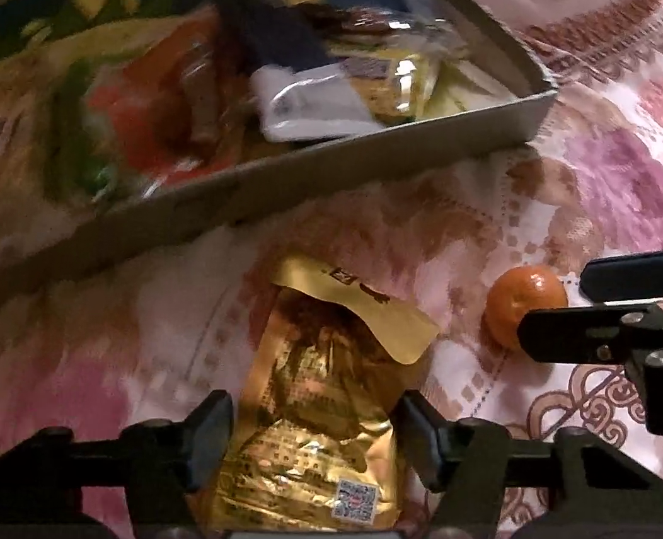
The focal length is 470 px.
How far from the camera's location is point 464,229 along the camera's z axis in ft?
0.646

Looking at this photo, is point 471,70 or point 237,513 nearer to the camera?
point 237,513

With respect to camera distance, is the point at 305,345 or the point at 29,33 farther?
the point at 29,33

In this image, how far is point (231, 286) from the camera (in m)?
0.175

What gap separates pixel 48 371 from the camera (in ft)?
0.501

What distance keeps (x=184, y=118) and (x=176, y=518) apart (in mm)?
156

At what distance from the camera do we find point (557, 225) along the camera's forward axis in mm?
198

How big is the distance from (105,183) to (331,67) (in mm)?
100

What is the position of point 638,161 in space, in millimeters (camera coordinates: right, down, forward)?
(174, -63, 220)

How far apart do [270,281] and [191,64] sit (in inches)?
3.97

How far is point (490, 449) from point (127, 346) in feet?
0.428

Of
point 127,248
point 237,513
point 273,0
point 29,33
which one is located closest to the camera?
point 237,513

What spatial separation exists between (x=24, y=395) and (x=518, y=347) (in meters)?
0.191

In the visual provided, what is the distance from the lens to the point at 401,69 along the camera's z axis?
0.200 meters

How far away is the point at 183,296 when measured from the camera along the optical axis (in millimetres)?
170

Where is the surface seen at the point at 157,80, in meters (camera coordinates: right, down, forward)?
(-0.072, -0.080, 0.176)

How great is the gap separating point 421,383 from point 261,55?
0.472 ft

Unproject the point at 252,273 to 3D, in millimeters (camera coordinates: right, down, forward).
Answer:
(-30, 2, 179)

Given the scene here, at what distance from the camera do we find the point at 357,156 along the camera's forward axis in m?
0.180

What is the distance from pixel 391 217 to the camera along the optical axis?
196 millimetres

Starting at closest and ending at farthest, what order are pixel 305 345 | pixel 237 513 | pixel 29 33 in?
pixel 237 513, pixel 305 345, pixel 29 33

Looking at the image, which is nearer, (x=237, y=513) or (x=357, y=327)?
(x=237, y=513)

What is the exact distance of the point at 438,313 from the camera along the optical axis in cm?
17.9
